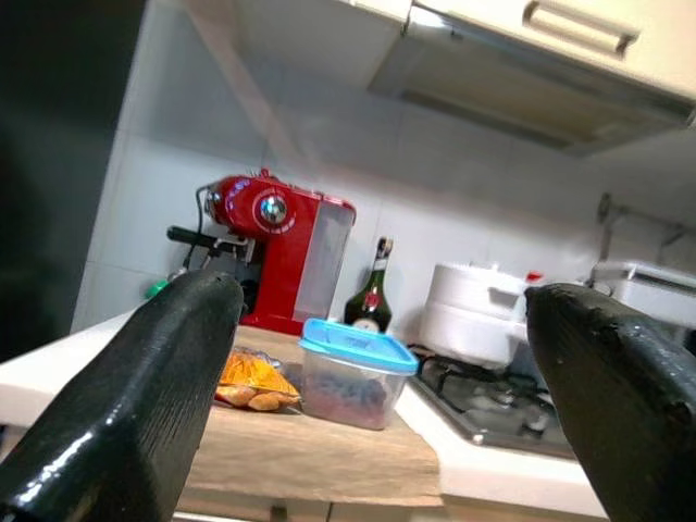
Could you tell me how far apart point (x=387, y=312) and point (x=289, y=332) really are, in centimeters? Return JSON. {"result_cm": 22.3}
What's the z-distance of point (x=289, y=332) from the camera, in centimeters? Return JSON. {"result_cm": 76.1}
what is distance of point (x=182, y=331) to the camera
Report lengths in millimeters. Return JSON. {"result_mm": 68}
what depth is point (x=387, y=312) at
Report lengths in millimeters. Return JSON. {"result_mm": 891}
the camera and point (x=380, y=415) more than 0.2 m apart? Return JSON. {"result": true}
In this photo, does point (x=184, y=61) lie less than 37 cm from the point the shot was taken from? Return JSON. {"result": false}
